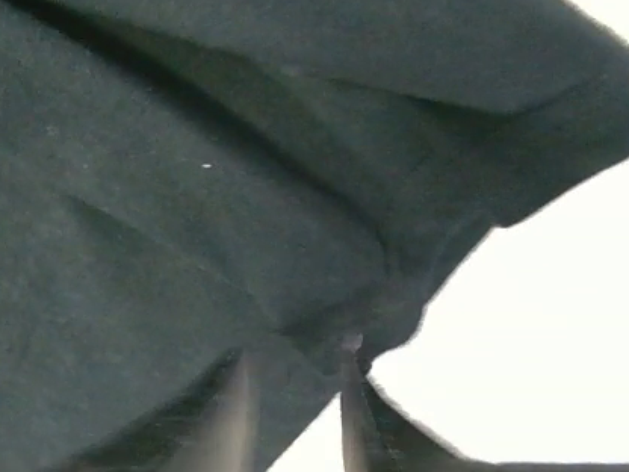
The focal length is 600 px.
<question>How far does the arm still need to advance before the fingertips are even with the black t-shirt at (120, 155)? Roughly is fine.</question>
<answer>About 3 cm.</answer>
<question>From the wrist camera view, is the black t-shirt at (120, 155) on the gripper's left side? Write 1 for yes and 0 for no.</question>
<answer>1</answer>
